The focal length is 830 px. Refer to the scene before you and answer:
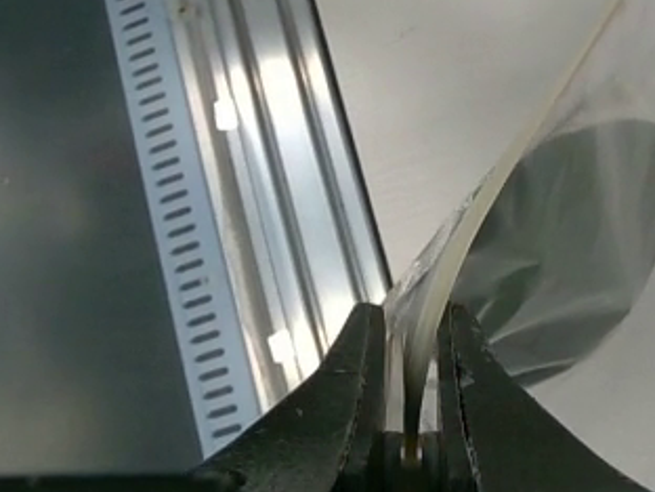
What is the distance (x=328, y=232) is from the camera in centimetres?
48.0

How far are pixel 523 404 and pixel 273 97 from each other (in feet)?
1.397

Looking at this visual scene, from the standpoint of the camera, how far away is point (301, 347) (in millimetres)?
475

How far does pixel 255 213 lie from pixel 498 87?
161 mm

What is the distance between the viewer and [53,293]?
53.0cm

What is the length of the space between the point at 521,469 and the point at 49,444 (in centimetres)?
48.4

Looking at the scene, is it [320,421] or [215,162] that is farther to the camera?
[215,162]

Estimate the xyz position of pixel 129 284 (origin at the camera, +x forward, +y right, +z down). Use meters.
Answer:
(0.515, -0.117, 0.023)

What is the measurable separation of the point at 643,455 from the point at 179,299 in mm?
276

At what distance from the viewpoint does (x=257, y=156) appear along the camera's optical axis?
1.642 feet

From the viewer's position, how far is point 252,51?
513 mm

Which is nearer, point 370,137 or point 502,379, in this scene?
point 502,379

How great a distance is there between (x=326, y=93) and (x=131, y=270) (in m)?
0.159

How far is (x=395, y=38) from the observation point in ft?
1.595

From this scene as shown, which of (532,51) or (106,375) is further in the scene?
(106,375)

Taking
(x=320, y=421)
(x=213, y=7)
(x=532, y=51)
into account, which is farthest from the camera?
(x=213, y=7)

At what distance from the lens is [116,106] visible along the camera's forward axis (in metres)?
0.536

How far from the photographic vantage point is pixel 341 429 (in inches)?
3.52

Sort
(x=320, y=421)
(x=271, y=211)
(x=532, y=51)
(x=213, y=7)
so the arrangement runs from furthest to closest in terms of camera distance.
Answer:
1. (x=213, y=7)
2. (x=271, y=211)
3. (x=532, y=51)
4. (x=320, y=421)

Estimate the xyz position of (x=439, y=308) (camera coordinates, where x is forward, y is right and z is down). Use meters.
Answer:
(0.128, 0.018, 0.010)

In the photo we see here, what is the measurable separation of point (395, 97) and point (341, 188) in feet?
0.204

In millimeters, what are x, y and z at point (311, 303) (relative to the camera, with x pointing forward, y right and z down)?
(477, -8, 33)

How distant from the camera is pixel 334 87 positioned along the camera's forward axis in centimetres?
49.6
